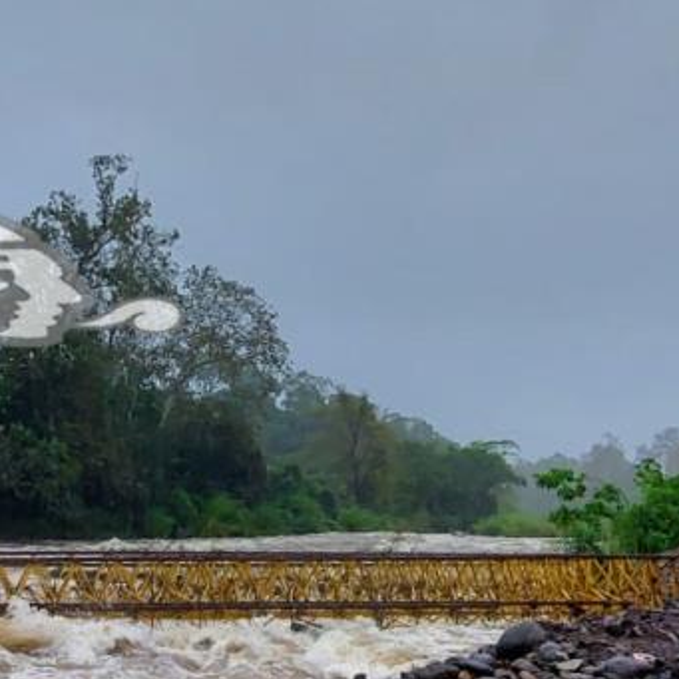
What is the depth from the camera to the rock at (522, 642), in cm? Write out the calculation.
Opposite edges: (492, 654), (543, 627)
Actual span parallel to the image plane ~ 36.3 cm
Apparent span = sqrt((543 - 492)**2 + (654 - 627)**2) = 58 px
Focal length ~ 1050 px
Distance = focal length * actual span / apparent span = 1050 * 36.3 / 58 = 657.2 cm
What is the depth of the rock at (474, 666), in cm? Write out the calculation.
Opposite edges: (447, 661), (495, 661)
Actual span parallel to the image plane ~ 28.2 cm
Apparent span = 495 - 447 = 48 px
Distance = focal length * actual span / apparent span = 1050 * 28.2 / 48 = 616.9 cm
